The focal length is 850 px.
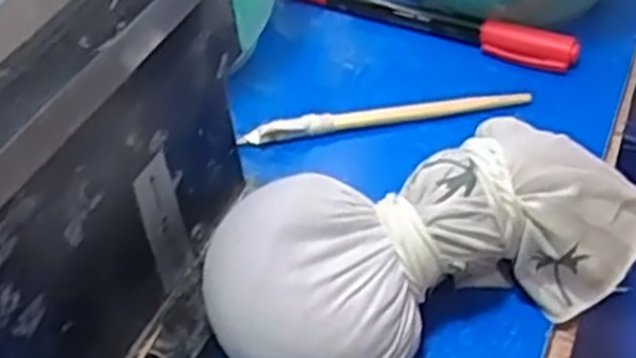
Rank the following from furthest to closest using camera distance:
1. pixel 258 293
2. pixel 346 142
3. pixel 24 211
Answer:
1. pixel 346 142
2. pixel 258 293
3. pixel 24 211

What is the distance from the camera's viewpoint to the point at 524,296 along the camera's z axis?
0.28 meters

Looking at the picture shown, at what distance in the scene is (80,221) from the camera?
0.21 metres

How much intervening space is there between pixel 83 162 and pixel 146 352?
7.9 cm

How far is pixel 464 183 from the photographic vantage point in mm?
255

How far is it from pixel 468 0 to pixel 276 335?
18.5 cm

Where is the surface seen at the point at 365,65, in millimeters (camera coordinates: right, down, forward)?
(21, -48, 361)

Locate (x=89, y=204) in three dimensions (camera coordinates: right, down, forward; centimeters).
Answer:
(-5.5, 0.6, 21.2)

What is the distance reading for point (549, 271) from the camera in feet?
0.88

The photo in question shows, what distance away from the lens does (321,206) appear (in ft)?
0.81

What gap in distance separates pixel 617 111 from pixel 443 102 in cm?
7.3

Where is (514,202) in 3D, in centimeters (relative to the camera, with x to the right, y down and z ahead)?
(6.0, 0.7, 25.5)

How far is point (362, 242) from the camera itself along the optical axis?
0.805 ft

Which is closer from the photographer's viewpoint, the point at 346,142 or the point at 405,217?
the point at 405,217

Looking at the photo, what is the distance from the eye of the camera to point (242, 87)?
1.196 feet

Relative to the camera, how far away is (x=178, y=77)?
9.27 inches

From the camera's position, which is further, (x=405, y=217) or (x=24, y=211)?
(x=405, y=217)

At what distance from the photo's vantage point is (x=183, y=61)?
0.768 ft

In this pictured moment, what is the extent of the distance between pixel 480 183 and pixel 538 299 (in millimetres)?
46

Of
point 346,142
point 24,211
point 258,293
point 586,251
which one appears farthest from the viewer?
point 346,142

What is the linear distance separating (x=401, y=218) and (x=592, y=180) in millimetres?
67

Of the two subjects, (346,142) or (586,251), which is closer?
(586,251)

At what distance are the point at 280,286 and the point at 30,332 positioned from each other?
6.3cm
